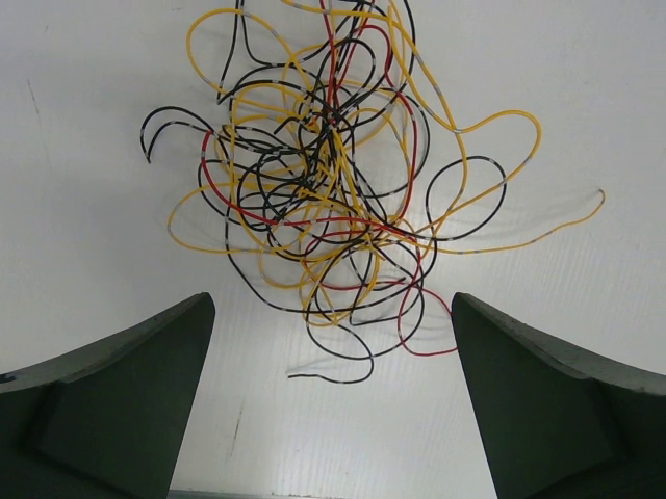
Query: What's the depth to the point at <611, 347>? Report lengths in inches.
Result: 11 in
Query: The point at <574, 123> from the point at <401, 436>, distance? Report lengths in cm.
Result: 23 cm
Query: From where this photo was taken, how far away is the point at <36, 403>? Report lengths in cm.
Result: 6 cm
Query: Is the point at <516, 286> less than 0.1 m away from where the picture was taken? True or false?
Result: false
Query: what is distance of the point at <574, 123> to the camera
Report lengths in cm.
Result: 26 cm
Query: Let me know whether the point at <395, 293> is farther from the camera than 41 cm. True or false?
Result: false
